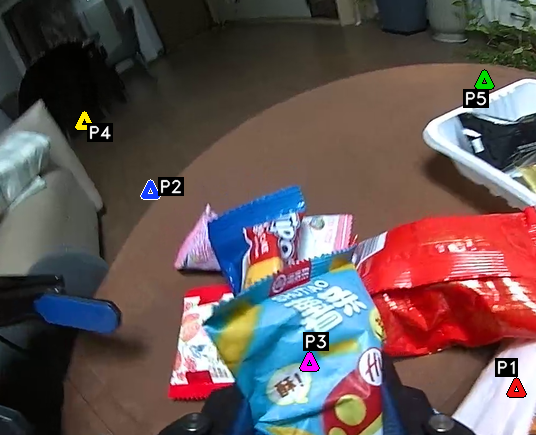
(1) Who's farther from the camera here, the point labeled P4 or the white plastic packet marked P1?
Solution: From the camera's viewpoint, the farther of the point labeled P4 and the white plastic packet marked P1 is the point labeled P4.
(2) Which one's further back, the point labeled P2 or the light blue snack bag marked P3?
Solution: Comparing the light blue snack bag marked P3 and the point labeled P2, the more distant object is the point labeled P2.
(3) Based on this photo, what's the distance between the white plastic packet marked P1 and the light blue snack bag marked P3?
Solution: distance from the white plastic packet marked P1 to the light blue snack bag marked P3 is roughly 9.6 cm
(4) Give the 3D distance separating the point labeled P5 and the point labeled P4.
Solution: From the point labeled P5 to the point labeled P4 it is 304.4 cm.
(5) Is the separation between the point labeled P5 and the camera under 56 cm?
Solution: yep
